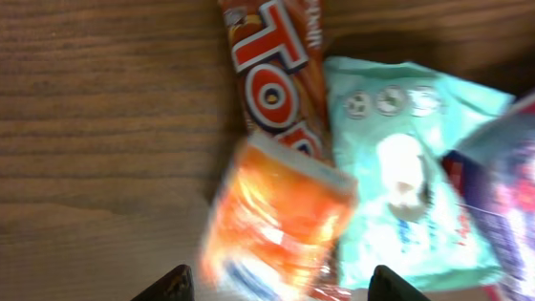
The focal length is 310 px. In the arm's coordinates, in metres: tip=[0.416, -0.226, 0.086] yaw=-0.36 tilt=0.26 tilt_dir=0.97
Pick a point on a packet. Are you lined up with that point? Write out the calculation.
Packet: pixel (285, 202)
Spot straight below the gripper: (272, 244)
Gap right in the picture ≈ 0.004 m
Gap up in the picture ≈ 0.017 m
Picture right, in the arm's axes = (cos(yaw), sin(yaw)) = (cos(-0.36), sin(-0.36)) = (0.936, -0.352)
Picture up, in the arm's axes = (-sin(yaw), cos(yaw)) = (0.352, 0.936)
Move = gap right * picture right + gap up * picture up = 0.004 * (0.936, -0.352) + 0.017 * (0.352, 0.936) = (0.010, 0.015) m
New position = tip + move = (0.416, -0.226) + (0.010, 0.015) = (0.426, -0.211) m
Length of the move = sqrt(0.010^2 + 0.015^2) = 0.018 m
Lined up (within 0.02 m)? 0.018 < 0.02, so yes
